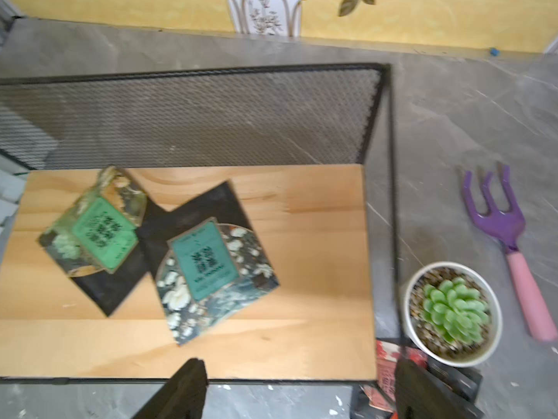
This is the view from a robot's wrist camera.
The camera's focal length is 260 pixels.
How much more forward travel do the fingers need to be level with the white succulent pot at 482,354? Roughly 11.0 centimeters ahead of the tips.
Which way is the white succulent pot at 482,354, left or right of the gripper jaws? That's right.
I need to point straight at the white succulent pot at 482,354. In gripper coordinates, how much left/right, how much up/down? Move 17.7 centimeters right and 12.7 centimeters down.
